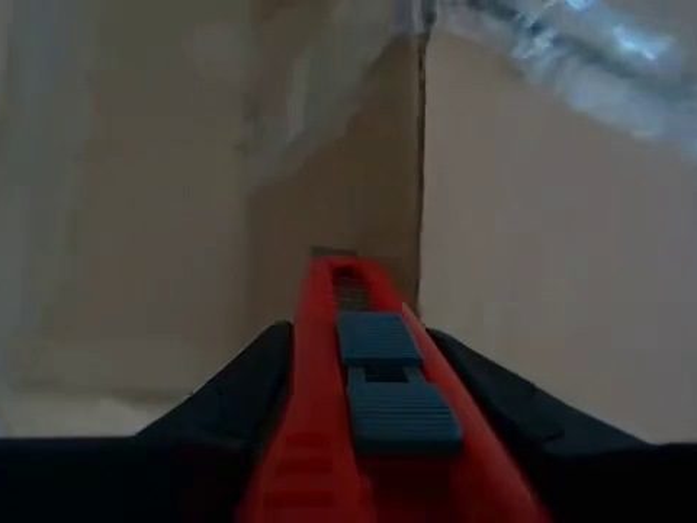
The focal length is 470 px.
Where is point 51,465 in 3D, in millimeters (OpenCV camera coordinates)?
(-22, 15, 33)

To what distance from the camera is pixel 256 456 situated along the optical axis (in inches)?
2.38

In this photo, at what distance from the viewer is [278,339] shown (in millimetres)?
93

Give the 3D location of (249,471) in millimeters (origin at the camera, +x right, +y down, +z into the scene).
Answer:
(-12, 26, 56)

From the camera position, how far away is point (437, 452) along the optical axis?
6.5cm

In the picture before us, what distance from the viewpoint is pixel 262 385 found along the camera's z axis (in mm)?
73

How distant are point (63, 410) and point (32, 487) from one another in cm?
26.0

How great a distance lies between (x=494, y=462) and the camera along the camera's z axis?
0.062 m

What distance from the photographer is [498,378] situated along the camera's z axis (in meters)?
0.080

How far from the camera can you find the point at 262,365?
8.0 centimetres

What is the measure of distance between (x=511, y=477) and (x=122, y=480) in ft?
0.155

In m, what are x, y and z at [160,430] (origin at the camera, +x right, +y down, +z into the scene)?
(-0.024, 0.021, 0.057)

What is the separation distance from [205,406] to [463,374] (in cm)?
4.3

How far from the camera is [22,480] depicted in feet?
0.109

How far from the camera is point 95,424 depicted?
250mm
